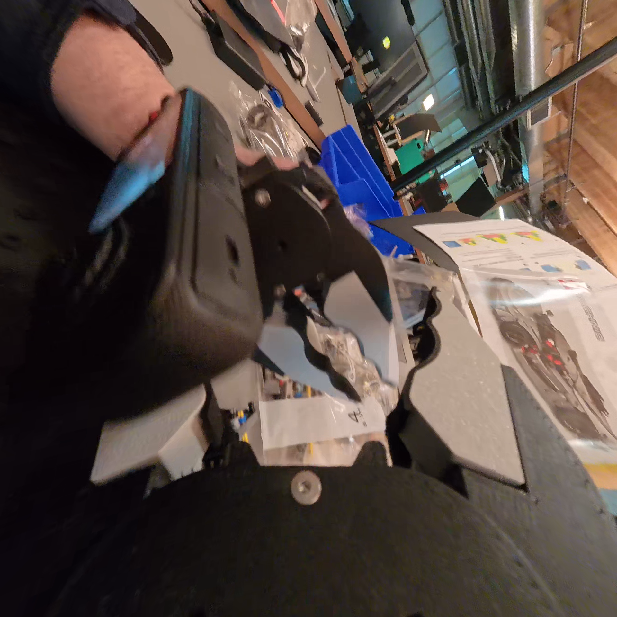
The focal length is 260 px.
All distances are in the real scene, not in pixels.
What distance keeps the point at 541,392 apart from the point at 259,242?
0.379m

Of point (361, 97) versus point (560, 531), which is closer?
point (560, 531)

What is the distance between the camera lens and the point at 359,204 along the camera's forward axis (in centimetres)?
54.7

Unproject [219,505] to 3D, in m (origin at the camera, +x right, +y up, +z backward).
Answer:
(-0.016, -0.036, -0.047)

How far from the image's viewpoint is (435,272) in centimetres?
31.8

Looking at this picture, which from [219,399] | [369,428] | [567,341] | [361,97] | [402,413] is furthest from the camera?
[361,97]

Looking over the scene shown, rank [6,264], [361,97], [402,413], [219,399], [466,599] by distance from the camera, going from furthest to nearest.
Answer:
[361,97], [219,399], [6,264], [402,413], [466,599]

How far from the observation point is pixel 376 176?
27.99 inches

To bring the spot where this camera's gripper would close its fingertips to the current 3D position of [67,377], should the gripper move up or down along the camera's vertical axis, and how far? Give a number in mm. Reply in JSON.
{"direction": "down", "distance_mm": 27}

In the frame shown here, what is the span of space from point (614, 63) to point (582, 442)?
219.48 inches

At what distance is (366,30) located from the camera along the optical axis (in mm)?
3310

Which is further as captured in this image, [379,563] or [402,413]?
[402,413]

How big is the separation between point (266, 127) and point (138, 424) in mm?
458

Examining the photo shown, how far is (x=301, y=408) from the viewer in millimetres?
256

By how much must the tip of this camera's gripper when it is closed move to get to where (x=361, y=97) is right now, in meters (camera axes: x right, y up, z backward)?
(0.243, 0.961, -1.047)

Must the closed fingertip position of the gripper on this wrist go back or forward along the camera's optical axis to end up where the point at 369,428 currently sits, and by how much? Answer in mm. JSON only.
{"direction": "forward", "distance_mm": 153}

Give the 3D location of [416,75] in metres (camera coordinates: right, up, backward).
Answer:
(0.553, 1.197, -1.327)

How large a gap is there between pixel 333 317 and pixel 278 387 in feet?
0.507

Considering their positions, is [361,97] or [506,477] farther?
[361,97]

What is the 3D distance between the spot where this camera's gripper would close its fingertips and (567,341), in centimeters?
39.8

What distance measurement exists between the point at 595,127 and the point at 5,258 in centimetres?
649.5

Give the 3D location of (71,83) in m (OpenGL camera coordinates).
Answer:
(-0.130, 0.124, -0.142)

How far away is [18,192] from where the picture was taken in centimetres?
14.7

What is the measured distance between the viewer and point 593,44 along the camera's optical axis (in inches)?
127.57

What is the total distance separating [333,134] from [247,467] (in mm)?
724

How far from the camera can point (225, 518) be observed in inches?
1.78

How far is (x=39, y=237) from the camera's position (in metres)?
0.147
